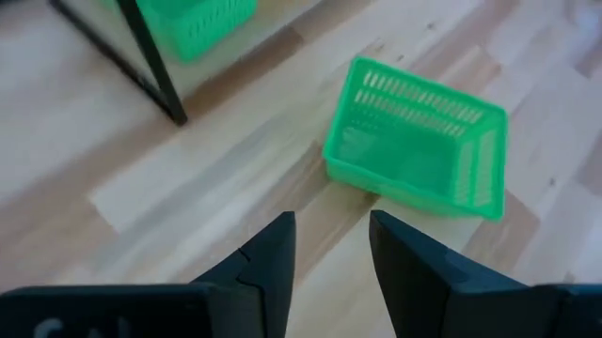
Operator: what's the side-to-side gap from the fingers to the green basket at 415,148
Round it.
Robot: 4 in right.
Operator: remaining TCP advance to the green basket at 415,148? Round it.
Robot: Approximately 8 in.
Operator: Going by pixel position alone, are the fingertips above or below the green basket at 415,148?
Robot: Below.
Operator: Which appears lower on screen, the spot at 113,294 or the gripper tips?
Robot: The spot at 113,294.
